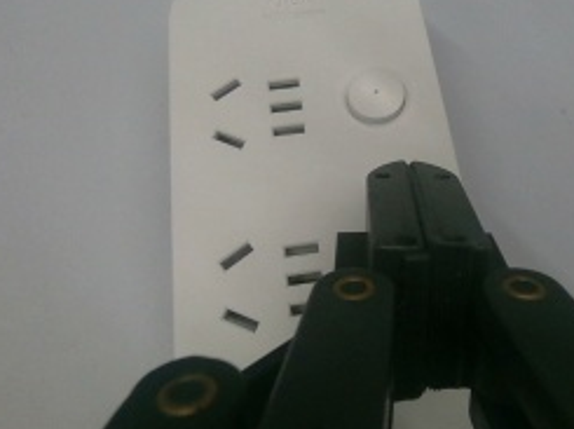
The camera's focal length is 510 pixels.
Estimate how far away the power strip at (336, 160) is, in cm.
11.7
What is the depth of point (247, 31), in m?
0.13
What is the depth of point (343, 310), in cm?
6.5
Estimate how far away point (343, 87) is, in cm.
12.5
